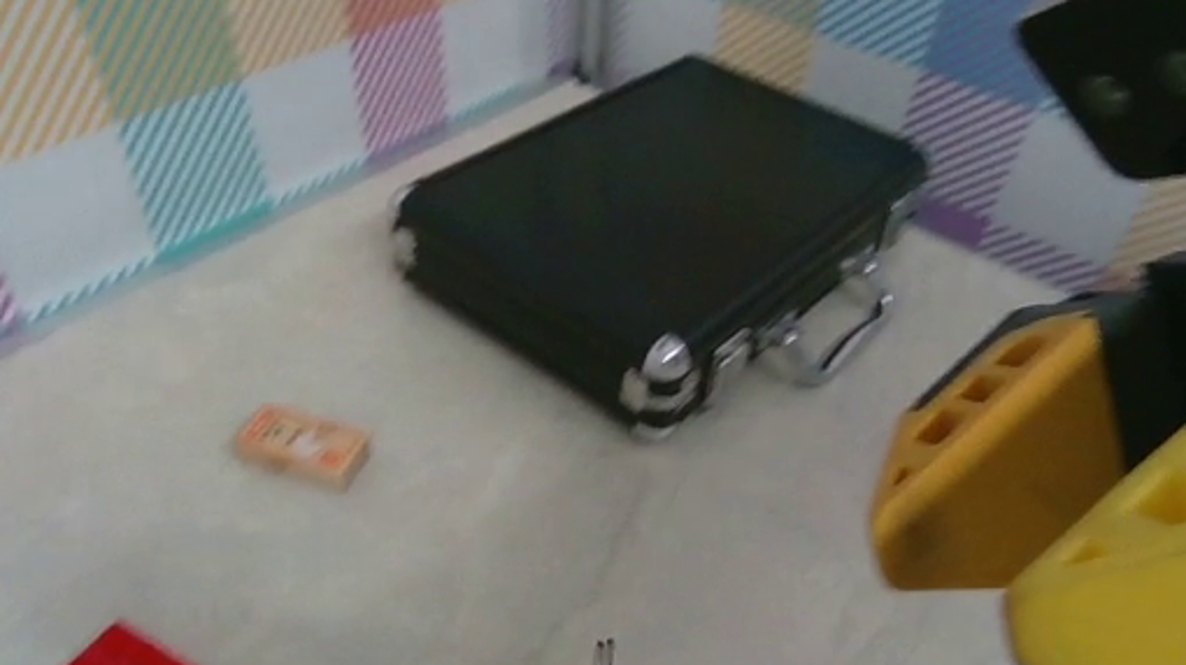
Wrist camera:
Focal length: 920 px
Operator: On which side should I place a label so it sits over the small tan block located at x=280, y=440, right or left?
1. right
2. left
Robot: 2
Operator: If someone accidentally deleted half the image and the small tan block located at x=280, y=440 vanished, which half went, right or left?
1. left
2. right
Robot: 1
